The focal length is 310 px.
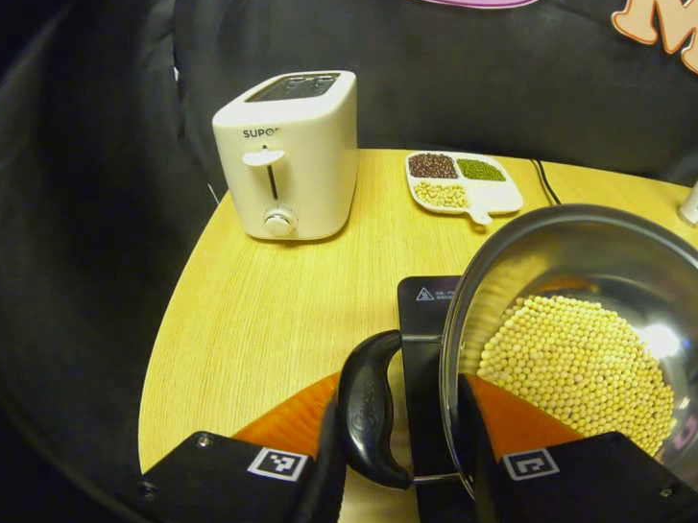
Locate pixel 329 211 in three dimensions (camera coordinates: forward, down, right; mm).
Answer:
(296, -55, -20)

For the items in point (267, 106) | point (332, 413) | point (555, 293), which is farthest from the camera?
point (267, 106)

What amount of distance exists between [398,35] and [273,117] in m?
0.268

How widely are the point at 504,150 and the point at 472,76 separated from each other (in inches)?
6.40

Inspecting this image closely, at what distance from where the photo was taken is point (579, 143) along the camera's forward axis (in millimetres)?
394

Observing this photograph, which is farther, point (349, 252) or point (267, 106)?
point (349, 252)

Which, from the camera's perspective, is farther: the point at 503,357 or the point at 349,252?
the point at 349,252

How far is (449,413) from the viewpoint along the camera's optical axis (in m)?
0.104

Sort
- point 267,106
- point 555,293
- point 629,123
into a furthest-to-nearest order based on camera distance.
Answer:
point 629,123 > point 267,106 > point 555,293

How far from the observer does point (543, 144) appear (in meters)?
0.415

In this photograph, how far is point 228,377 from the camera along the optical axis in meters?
0.222

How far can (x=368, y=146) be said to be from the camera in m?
0.467

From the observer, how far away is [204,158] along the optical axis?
1.504 feet

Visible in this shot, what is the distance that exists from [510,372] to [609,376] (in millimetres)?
87

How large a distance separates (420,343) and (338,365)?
0.243 feet

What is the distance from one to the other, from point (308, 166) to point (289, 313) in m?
0.144

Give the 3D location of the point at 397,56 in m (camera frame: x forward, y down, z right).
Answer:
(0.336, -0.327, 0.052)

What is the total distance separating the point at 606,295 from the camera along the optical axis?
18.6cm

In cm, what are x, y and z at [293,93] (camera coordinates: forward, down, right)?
(32.5, -23.2, -7.9)

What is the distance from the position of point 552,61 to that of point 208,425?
2.091 ft

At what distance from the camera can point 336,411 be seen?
4.32 inches

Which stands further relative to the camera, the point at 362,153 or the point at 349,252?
the point at 362,153

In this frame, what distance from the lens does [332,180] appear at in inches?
10.73
